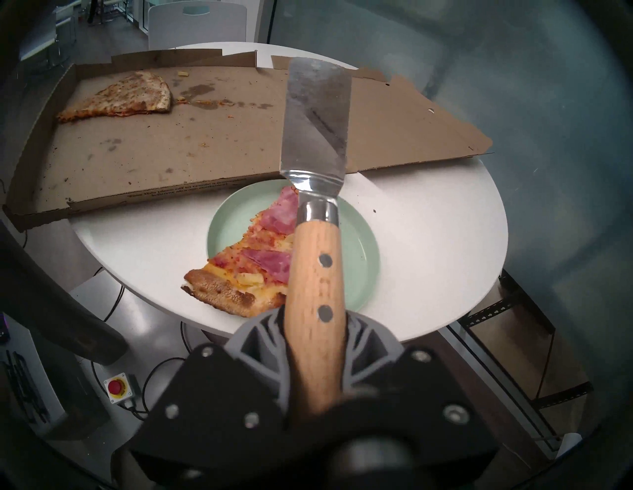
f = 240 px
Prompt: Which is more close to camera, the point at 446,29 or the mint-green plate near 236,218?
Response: the mint-green plate near 236,218

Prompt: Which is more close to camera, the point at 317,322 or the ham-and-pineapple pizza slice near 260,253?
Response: the point at 317,322

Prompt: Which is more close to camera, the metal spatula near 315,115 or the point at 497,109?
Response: the metal spatula near 315,115

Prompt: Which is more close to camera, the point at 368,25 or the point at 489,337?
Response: the point at 368,25

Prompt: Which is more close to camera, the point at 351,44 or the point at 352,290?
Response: the point at 352,290

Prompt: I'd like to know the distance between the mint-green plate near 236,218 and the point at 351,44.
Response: around 102.6 centimetres

